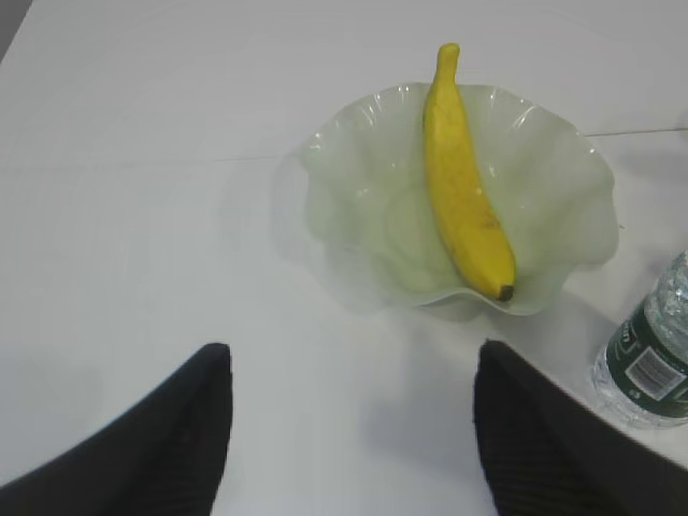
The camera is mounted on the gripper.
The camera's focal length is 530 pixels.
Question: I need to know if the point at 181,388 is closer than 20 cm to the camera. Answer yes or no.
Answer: Yes.

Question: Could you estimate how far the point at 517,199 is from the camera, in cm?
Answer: 42.1

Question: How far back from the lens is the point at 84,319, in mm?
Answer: 361

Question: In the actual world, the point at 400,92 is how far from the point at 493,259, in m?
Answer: 0.171

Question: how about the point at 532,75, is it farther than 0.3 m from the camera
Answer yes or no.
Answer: Yes.

